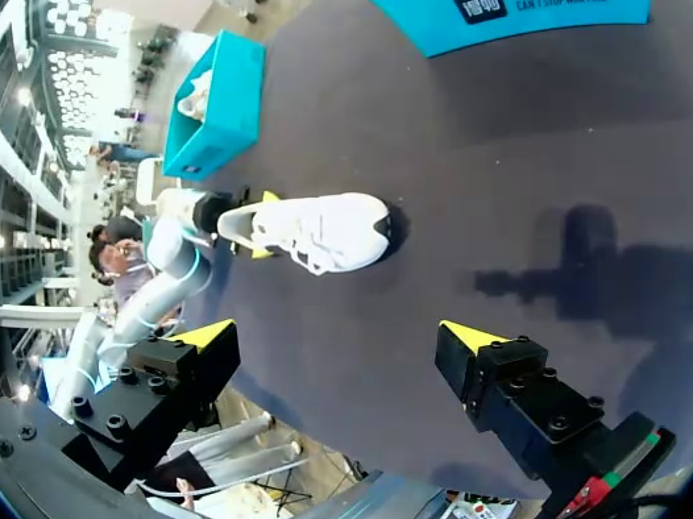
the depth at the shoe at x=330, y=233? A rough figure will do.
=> Approx. 34 cm.
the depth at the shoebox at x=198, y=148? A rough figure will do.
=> Approx. 59 cm.
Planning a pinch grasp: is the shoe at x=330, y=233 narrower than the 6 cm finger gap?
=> No.
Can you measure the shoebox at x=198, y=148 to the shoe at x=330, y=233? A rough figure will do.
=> Approx. 45 cm.
